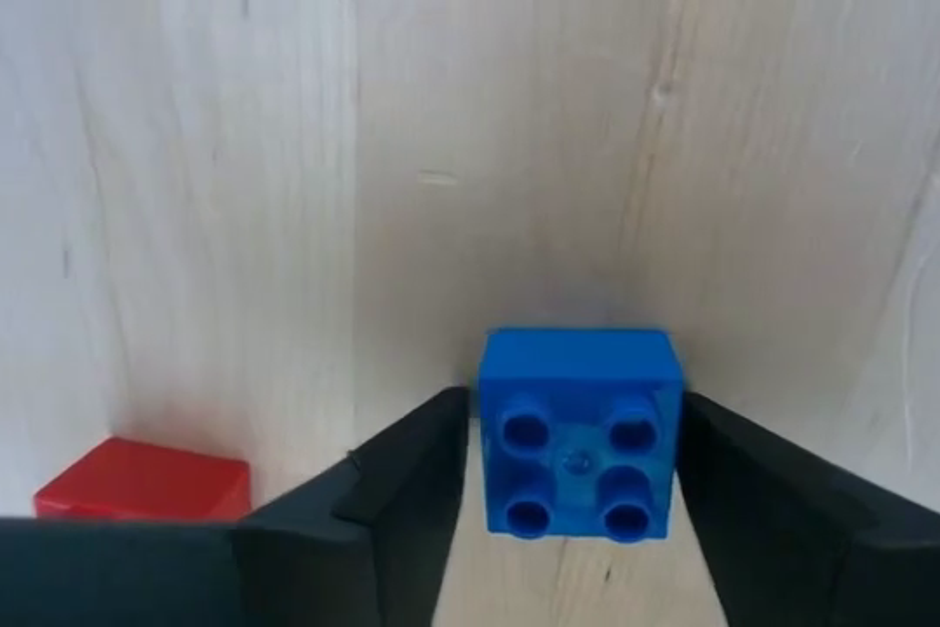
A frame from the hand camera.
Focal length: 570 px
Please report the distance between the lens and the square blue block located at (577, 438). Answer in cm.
8.8 cm
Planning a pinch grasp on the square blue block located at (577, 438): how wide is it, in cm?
3.0 cm
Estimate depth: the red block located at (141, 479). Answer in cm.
11.1 cm
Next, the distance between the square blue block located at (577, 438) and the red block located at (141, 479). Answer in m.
0.088 m
